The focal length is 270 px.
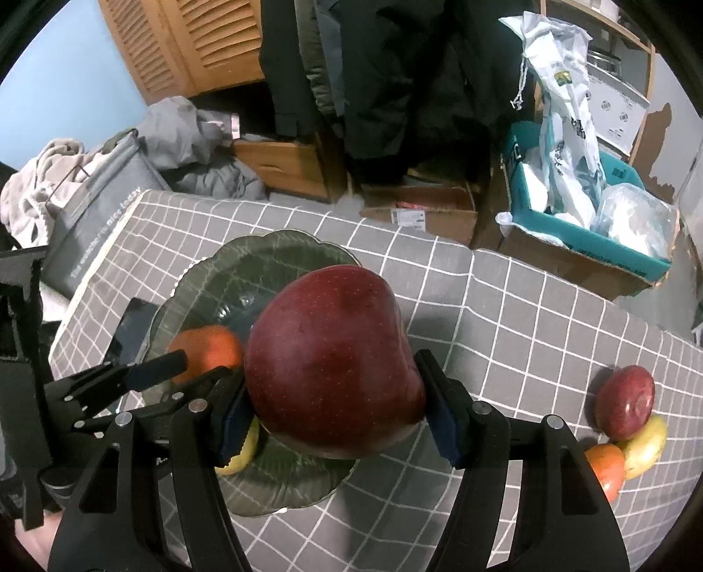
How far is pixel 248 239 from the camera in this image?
0.251m

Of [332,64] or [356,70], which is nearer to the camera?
[356,70]

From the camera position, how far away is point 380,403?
0.071 metres

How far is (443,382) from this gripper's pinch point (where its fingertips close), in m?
0.058

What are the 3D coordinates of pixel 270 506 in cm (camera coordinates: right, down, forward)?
(-5.8, 18.7, 16.7)

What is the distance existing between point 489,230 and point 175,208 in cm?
54.6

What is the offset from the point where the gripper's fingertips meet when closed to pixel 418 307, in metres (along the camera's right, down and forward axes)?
(0.066, -0.017, 0.097)

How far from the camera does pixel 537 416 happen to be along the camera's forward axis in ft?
0.538

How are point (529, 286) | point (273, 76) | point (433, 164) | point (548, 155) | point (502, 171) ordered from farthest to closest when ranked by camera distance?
point (433, 164), point (273, 76), point (502, 171), point (548, 155), point (529, 286)

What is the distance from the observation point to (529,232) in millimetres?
306

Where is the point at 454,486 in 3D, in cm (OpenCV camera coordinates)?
(8.5, 14.9, 14.7)

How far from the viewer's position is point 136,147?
0.367m

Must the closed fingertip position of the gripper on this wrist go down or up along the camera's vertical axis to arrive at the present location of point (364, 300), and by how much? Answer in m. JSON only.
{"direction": "up", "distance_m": 0.032}

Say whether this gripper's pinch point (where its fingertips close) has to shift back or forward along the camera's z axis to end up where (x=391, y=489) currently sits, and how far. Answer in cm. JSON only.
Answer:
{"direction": "forward", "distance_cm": 2.0}

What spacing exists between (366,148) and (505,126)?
0.258 m

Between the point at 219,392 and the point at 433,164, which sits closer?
the point at 219,392

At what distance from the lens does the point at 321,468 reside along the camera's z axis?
17.7 centimetres

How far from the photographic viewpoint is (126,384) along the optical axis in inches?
5.17

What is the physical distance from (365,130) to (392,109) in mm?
58

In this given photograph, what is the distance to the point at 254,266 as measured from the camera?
286mm

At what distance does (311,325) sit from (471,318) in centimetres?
17.3

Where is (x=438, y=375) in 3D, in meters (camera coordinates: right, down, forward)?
(0.034, 0.032, 0.087)

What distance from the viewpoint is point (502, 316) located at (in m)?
0.203

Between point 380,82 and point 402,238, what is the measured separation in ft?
0.838

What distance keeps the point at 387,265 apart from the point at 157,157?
699 millimetres

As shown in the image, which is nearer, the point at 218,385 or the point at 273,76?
the point at 218,385

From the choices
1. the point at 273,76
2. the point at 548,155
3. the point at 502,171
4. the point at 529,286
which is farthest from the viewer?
the point at 273,76
